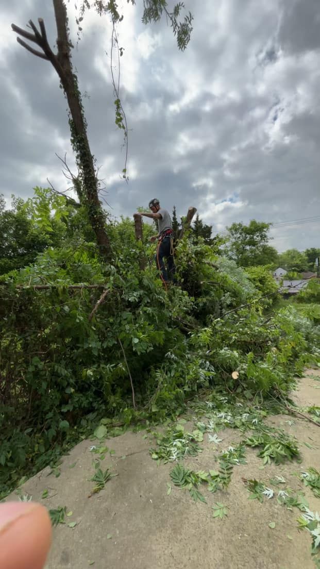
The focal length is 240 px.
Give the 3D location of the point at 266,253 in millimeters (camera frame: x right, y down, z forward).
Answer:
(17107, -4941, 38781)

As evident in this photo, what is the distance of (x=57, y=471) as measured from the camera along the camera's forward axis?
185 cm

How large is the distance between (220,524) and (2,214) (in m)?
28.1

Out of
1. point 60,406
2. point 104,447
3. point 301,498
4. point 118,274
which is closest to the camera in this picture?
point 301,498

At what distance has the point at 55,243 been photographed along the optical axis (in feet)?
12.6

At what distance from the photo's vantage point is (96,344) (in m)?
2.36

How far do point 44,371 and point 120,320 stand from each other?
2.91ft

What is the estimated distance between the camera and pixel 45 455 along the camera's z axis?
206 cm

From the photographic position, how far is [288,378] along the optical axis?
308 centimetres

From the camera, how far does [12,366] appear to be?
83.8 inches

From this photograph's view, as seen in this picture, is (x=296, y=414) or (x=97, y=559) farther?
(x=296, y=414)

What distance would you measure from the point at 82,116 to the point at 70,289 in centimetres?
284

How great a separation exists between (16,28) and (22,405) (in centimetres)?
453

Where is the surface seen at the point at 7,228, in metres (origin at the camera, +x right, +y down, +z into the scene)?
(-14.71, -5.39, 23.20)

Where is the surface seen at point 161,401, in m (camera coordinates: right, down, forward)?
(0.02, 1.24, 2.55)

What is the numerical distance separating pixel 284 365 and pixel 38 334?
10.7 feet

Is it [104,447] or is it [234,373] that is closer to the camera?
[104,447]

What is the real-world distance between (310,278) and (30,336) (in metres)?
3.83

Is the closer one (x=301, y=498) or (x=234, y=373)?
(x=301, y=498)

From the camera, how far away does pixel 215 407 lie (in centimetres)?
255

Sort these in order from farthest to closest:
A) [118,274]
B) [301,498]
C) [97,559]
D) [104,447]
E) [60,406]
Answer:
[118,274] > [60,406] > [104,447] > [301,498] > [97,559]

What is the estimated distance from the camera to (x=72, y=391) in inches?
93.7

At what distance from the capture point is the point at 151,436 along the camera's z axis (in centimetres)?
216
